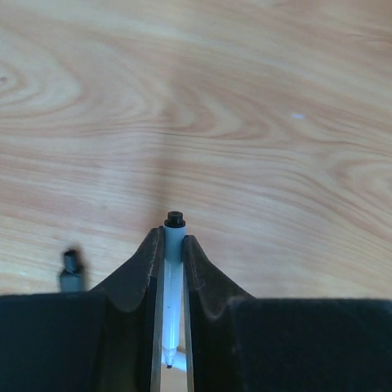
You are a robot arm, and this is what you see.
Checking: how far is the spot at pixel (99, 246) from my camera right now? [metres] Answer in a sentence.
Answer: The range from the camera to the spot at pixel (99, 246) is 0.185 m.
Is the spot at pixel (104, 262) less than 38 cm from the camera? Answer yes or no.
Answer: yes
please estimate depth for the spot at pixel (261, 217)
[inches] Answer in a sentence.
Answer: The spot at pixel (261, 217) is at a depth of 7.5 in.
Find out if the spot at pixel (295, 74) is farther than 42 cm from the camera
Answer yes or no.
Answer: no
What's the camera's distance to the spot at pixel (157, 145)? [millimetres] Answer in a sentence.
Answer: From the lens, the spot at pixel (157, 145) is about 177 mm away.
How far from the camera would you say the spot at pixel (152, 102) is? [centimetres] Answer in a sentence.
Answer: The camera sees the spot at pixel (152, 102) at a depth of 17.3 cm.
